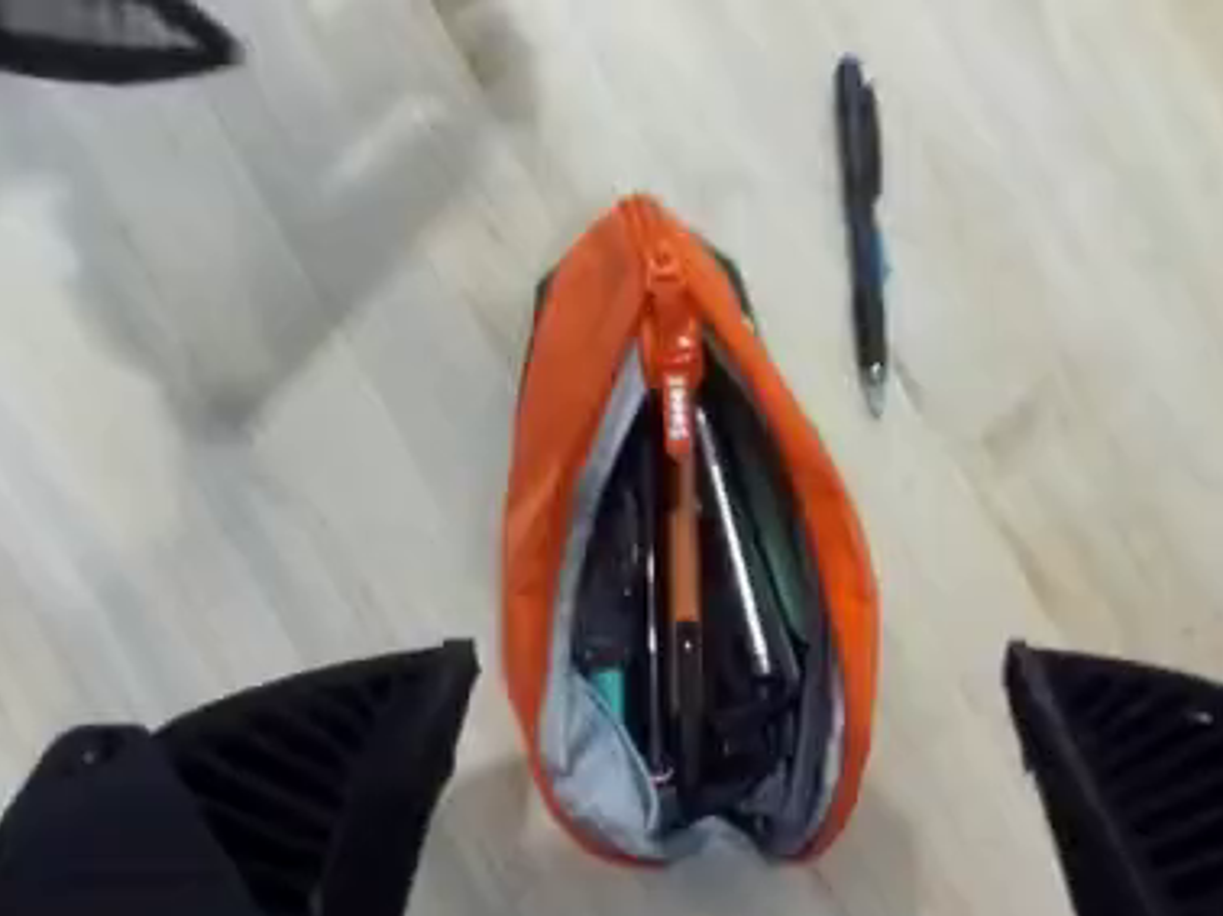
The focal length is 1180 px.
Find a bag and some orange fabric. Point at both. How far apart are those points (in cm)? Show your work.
Bag: at (690, 603), depth ≈ 40.0 cm
Orange fabric: at (596, 302), depth ≈ 37.6 cm
Difference across the image ≈ 10.1 cm
Depth difference = 40.0 - 37.6 = 2.4 cm
Distance = sqrt(difference across the image^2 + depth difference^2) = sqrt(10.1^2 + 2.4^2) = 10.4 cm
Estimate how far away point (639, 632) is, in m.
0.403
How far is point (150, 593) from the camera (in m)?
0.408
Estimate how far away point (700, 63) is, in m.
0.470
